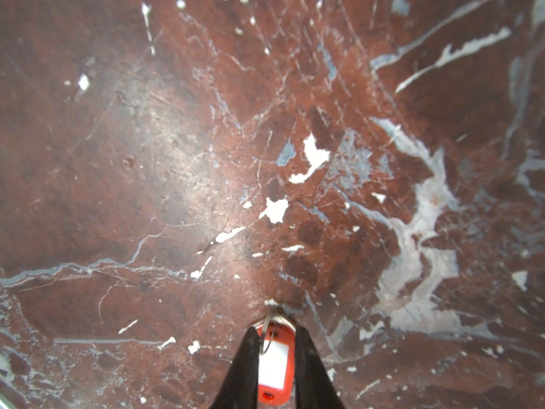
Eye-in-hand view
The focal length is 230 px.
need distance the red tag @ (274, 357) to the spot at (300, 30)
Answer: Around 12.3 cm
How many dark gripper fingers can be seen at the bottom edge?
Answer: Two fingers.
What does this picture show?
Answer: A small red and white tag-like object sits by the dark tips of a gripper on a reddish-brown marbled surface with white and grey veins.
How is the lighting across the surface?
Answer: The light is uneven, with a soft bright glare on the left side of the surface.
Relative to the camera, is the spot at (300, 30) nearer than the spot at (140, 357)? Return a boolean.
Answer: True
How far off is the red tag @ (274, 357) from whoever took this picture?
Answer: Around 10.7 cm
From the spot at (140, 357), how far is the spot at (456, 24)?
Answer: Around 18.6 cm
